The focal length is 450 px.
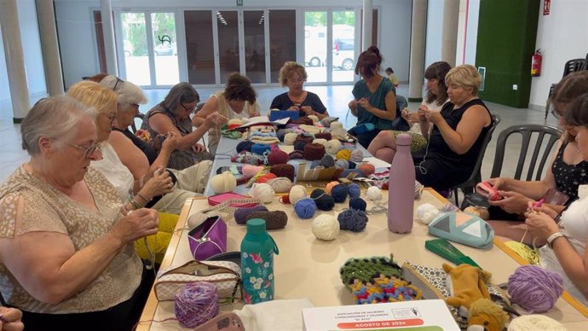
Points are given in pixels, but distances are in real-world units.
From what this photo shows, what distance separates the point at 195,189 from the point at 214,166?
359mm

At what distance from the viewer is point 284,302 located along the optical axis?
3.62 feet

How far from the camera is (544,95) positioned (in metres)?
8.45

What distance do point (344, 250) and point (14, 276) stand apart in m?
1.02

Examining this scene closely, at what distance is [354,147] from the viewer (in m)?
3.01

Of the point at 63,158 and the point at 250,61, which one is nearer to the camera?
the point at 63,158

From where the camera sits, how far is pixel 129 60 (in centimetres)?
1449

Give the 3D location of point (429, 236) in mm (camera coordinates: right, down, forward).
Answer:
(472, 248, 1564)

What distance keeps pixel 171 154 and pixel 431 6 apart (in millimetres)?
11969

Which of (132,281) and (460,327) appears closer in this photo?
(460,327)

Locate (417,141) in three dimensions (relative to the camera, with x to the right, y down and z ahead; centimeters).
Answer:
(99, -19, 358)

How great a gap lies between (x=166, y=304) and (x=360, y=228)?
74cm

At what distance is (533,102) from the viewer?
8852 millimetres

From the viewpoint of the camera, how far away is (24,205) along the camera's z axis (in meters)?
1.26

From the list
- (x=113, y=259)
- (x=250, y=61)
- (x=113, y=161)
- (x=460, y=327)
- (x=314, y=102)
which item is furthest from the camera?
(x=250, y=61)

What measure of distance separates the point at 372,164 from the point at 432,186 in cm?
75

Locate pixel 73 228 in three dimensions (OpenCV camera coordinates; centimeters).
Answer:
(-69, 20, 140)

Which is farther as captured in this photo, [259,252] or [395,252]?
[395,252]

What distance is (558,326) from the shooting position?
3.00 feet

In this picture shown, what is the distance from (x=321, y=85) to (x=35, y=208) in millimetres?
13785

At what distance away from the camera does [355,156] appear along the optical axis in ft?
8.43

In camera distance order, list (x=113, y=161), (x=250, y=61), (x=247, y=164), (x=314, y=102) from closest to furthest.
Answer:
(x=113, y=161) → (x=247, y=164) → (x=314, y=102) → (x=250, y=61)

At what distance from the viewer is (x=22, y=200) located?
1271mm
